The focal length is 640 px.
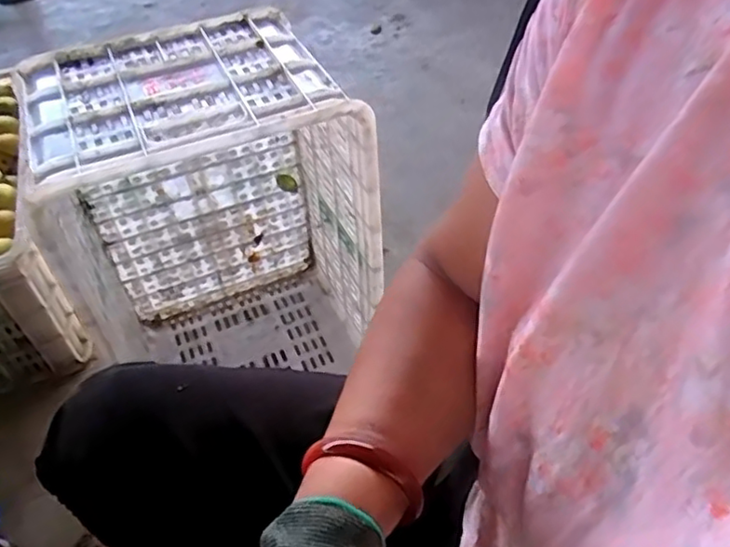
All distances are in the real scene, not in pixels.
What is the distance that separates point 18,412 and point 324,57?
1100 mm

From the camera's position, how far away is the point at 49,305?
96.9 cm

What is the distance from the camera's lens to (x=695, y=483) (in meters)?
0.240

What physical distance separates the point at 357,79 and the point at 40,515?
117.9 cm

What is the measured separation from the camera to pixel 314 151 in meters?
0.884

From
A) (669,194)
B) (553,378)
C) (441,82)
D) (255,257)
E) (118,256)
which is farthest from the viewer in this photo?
(441,82)

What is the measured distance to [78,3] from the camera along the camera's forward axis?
1.805m

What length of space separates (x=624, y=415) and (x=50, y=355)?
0.972 meters

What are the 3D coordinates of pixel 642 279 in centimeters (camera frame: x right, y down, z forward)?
(11.3, 0.2, 25.6)

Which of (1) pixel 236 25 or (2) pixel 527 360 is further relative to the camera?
(1) pixel 236 25

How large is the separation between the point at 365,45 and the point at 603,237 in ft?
5.010

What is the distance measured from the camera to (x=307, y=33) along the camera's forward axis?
1691mm

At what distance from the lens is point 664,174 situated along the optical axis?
0.228m

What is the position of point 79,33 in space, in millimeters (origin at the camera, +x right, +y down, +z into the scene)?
(-811, -686, 1836)

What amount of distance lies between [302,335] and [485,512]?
0.689 meters

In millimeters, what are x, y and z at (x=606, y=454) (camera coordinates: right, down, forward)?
(110, 82, 287)

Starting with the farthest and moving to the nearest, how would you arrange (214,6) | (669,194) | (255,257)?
(214,6) > (255,257) > (669,194)

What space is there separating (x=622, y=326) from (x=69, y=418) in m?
0.394

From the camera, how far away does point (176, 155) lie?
610mm

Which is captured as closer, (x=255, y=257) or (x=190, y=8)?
(x=255, y=257)

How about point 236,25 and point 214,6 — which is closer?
point 236,25

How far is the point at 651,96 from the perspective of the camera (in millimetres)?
236

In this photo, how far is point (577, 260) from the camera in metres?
0.268
